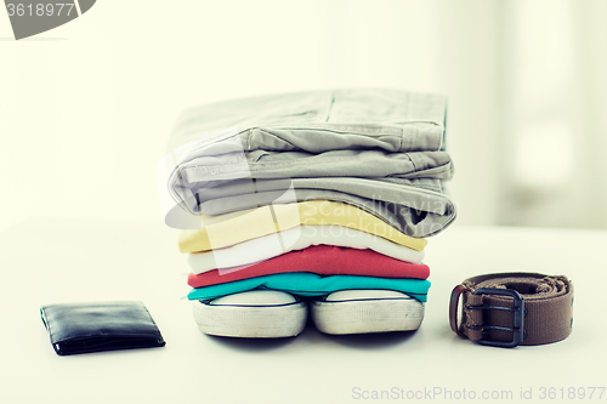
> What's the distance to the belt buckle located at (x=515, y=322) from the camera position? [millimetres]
about 797 mm
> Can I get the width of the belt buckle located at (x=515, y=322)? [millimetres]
about 51 mm
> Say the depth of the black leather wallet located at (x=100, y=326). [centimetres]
about 82.2 cm
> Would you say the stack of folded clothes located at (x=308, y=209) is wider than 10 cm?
yep
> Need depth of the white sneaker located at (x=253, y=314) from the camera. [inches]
about 32.6 in
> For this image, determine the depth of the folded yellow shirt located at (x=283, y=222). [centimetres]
about 83.5 cm
